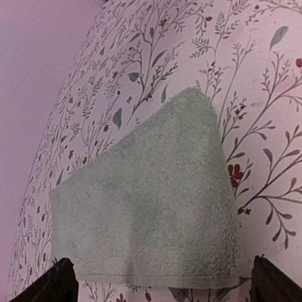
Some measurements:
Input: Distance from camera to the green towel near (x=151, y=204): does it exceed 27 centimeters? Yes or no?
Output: No
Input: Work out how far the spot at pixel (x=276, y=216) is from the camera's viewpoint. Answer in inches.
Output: Approximately 4.8 inches
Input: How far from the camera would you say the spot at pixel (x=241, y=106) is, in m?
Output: Approximately 0.167 meters
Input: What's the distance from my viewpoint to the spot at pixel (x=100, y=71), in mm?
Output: Approximately 411 millimeters
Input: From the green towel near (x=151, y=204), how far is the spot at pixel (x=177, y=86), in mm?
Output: Approximately 118 millimeters
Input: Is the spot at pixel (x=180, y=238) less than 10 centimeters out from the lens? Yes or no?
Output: No
